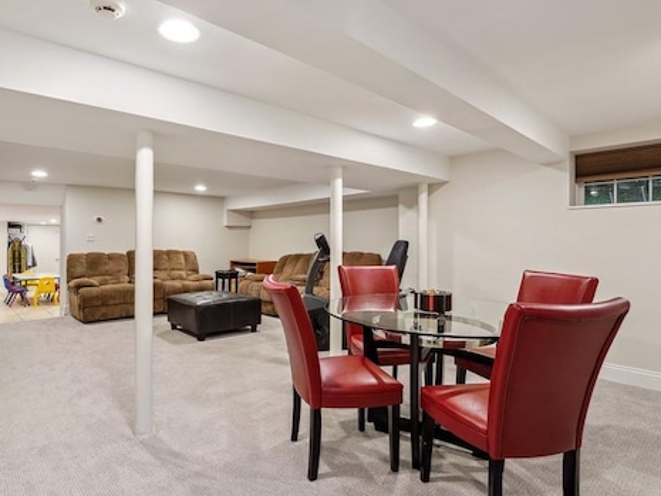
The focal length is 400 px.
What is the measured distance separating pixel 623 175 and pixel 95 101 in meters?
4.34

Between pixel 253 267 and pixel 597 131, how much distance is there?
6.07m

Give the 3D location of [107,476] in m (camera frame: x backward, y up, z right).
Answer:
(-1.89, -1.16, -1.13)

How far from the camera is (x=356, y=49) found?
164cm

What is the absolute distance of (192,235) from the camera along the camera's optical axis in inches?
306

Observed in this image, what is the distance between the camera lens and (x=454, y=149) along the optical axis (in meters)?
4.42

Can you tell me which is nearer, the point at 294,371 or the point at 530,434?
the point at 530,434

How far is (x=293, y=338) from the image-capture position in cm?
205

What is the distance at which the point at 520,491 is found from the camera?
2059 millimetres

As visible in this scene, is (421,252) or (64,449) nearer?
(64,449)

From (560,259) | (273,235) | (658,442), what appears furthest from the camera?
(273,235)

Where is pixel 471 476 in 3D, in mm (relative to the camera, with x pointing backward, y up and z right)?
(-2142, -1165, 698)

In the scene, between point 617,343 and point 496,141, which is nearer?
point 496,141

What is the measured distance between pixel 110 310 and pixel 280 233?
3678 mm

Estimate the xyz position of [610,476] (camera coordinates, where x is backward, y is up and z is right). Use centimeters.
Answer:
(-224, -117, 141)

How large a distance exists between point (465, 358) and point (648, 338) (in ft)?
6.89

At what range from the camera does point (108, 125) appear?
7.41ft

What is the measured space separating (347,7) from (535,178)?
10.8 feet

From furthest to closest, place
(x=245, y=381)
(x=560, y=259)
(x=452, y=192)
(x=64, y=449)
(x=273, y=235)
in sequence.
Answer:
(x=273, y=235) → (x=452, y=192) → (x=560, y=259) → (x=245, y=381) → (x=64, y=449)

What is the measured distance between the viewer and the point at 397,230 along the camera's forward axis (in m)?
6.28

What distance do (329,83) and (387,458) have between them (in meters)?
2.23

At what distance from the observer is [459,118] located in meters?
2.60

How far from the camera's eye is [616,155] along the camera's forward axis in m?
3.96
